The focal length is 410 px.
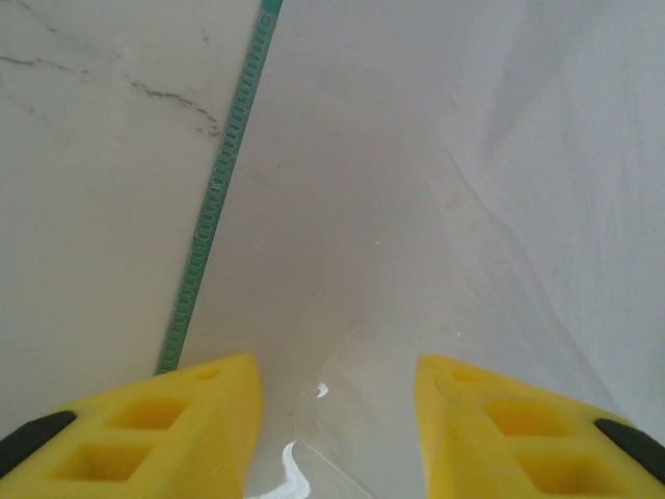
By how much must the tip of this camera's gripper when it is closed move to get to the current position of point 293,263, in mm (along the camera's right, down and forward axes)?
(-10, -26, 1)

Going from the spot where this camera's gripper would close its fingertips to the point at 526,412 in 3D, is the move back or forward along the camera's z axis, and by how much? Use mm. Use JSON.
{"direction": "back", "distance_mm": 26}

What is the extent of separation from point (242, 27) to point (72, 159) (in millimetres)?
44

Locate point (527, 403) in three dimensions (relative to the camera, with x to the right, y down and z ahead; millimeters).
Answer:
(34, 27, 69)

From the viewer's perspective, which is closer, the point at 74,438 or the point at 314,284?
the point at 74,438

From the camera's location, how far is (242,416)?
0.087m

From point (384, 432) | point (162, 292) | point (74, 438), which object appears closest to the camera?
point (74, 438)

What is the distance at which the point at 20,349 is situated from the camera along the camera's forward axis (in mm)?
73

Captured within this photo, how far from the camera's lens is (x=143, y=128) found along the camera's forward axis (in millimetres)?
80

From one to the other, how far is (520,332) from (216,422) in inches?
4.11

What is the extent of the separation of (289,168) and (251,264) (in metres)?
0.024

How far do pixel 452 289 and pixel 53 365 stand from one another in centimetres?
9.8

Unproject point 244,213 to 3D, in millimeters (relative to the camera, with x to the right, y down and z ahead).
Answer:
(-19, -8, 90)

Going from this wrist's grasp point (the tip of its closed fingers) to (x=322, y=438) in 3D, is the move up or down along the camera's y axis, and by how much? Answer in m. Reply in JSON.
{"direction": "down", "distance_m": 0.018}

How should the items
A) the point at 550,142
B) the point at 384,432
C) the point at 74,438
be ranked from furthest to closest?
the point at 550,142
the point at 384,432
the point at 74,438

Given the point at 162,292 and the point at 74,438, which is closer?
the point at 74,438

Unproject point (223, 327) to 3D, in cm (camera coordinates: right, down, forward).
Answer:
(-2.4, 1.8, 8.9)

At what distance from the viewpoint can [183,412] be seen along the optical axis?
66 millimetres

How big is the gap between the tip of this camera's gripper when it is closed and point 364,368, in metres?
0.014

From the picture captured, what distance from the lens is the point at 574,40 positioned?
0.449 ft

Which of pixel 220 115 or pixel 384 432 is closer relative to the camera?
pixel 220 115

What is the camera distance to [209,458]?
6.6 centimetres

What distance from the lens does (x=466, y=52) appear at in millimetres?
116

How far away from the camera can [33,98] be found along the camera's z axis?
0.072m

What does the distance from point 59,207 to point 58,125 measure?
0.015 meters

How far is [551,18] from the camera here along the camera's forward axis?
131 mm

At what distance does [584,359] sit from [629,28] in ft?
0.408
